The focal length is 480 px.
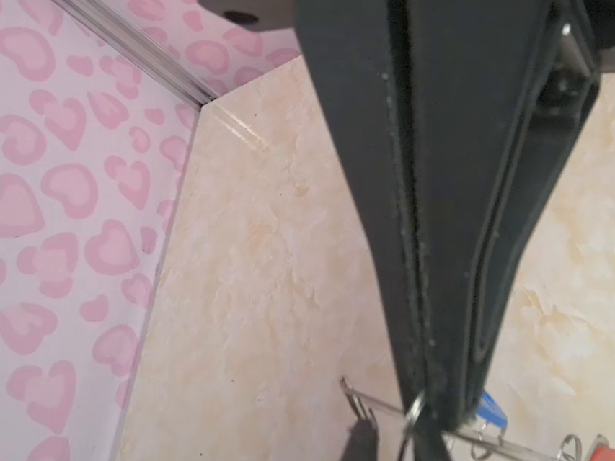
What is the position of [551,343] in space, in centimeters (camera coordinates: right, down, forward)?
(18.8, 8.1, 35.6)

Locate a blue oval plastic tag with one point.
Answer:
(494, 416)

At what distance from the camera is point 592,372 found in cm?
33.1

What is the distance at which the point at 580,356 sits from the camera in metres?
0.340

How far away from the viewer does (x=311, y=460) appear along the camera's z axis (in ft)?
1.508

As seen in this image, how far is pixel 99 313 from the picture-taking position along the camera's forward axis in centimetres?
69.4

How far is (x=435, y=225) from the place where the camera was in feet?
0.260

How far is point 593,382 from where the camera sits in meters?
0.329

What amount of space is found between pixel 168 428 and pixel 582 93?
0.588 m

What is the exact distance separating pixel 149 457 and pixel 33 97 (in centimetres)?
44.3

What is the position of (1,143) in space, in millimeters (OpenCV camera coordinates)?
(-359, -103, 648)

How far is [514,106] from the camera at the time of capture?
0.065 m

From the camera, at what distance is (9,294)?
62.2 cm

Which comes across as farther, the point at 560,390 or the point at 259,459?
the point at 259,459

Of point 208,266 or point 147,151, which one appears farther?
point 147,151

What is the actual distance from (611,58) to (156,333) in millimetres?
657

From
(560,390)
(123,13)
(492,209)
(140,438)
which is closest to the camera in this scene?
(492,209)

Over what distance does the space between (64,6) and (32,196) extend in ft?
0.897
